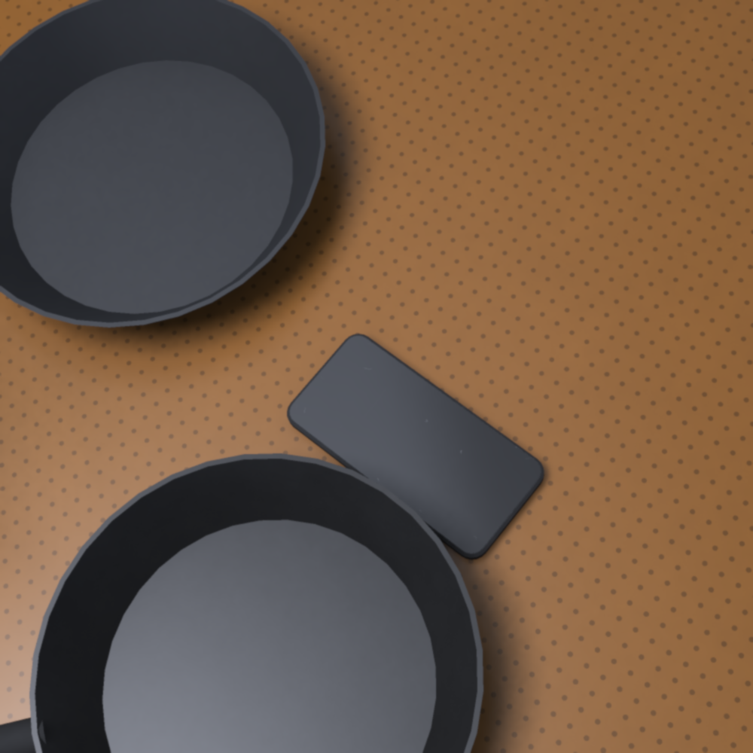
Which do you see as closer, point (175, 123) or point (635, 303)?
point (635, 303)

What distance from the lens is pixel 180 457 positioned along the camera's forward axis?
78.3 centimetres

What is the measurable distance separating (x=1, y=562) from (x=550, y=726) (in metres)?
0.33

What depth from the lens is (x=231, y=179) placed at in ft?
2.77

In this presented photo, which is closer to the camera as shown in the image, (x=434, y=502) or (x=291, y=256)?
(x=434, y=502)

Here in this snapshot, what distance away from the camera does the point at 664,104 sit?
0.83 metres

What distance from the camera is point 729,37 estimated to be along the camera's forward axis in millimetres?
847

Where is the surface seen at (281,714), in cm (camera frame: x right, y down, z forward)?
(-5.1, 18.4, 71.7)

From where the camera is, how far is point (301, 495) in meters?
0.74

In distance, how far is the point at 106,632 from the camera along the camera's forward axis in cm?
73.9

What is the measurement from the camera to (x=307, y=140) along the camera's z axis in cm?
82.1

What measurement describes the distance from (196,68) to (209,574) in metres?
0.34

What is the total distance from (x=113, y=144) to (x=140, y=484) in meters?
0.23

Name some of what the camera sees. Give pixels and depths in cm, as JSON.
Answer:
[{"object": "phone", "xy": [416, 444], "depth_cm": 76.1}]

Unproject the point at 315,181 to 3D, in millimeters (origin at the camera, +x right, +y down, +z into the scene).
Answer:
(-37, -117, 789)

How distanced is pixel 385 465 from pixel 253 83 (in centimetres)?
28.0

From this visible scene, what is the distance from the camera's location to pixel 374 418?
0.77m
